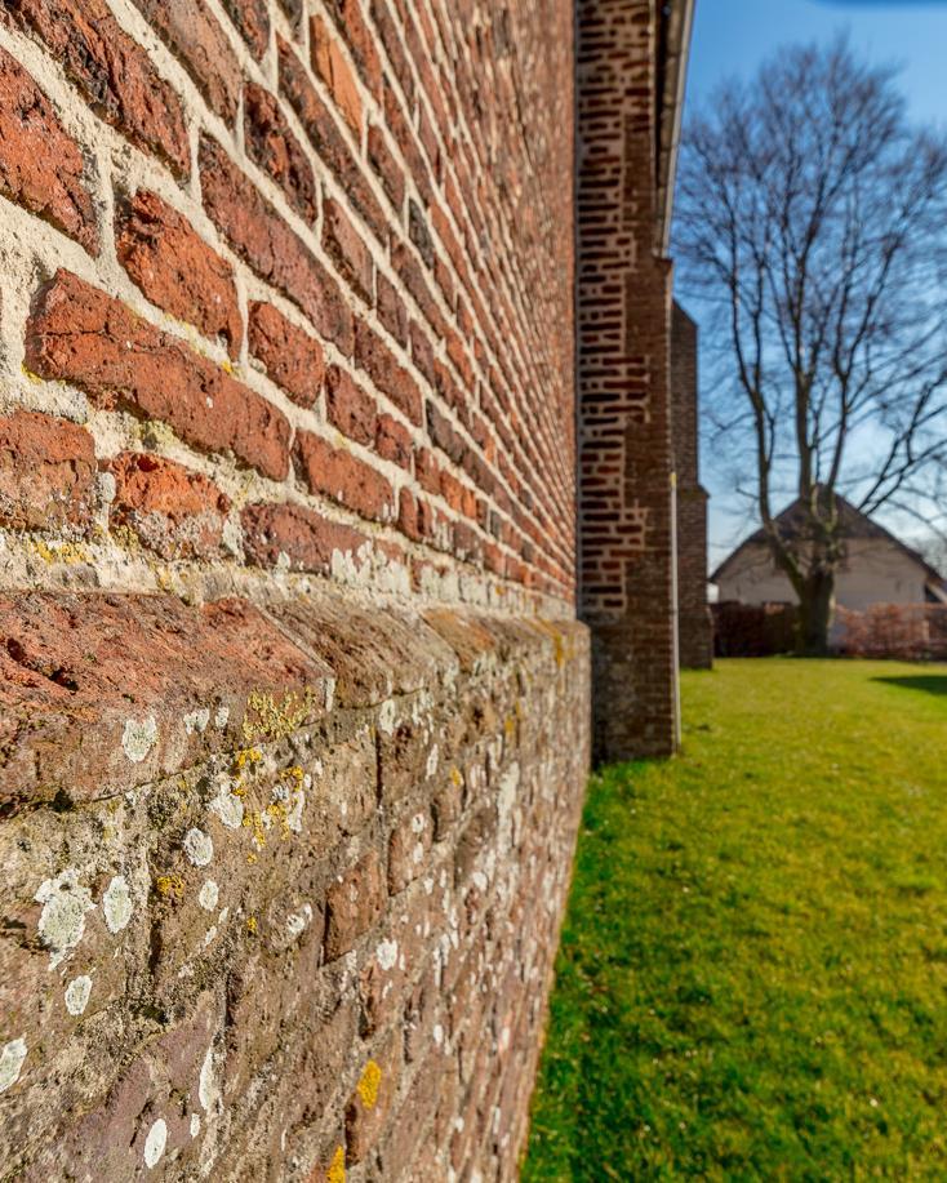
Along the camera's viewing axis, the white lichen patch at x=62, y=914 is 0.478 m out.
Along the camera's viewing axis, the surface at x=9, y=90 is 0.485 m out.
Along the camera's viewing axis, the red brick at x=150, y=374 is 0.510 m out.
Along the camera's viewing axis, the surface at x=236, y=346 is 0.533 m out.
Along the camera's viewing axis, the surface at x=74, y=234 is 0.497 m out.
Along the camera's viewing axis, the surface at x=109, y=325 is 0.502 m out.
